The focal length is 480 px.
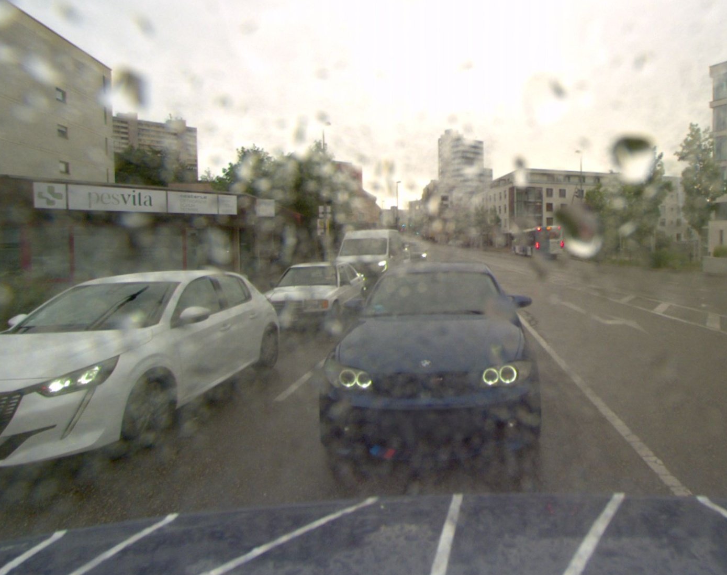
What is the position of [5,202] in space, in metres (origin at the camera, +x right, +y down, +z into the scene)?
(-10.38, -2.63, 16.69)

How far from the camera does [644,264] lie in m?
26.2

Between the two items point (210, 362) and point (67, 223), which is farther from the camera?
point (67, 223)

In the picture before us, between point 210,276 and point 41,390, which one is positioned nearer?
point 41,390

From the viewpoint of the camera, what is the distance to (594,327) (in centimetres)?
903

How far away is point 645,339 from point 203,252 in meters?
20.2

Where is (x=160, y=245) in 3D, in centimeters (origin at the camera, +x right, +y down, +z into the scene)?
(-766, -172, 2084)

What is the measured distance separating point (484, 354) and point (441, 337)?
50cm

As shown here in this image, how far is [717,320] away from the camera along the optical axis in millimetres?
8956

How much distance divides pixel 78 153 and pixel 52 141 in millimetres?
3224

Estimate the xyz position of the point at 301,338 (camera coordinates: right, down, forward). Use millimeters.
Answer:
(-1104, 1007, 10169)

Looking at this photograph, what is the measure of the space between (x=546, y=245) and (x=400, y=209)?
87.1ft

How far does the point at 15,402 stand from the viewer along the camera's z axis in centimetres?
391

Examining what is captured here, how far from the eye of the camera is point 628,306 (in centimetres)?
1178

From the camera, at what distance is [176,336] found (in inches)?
196

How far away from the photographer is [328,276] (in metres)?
11.8

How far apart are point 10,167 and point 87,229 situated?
21.1 m

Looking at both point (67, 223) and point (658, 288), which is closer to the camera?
point (658, 288)

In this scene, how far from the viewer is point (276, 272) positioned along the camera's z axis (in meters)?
30.5

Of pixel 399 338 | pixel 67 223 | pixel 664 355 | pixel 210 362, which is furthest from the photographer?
pixel 67 223

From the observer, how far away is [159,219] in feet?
68.1

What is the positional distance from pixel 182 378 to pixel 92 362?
2.57 feet

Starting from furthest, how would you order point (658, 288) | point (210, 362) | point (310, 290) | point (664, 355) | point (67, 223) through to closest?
point (67, 223) > point (658, 288) > point (310, 290) > point (664, 355) > point (210, 362)
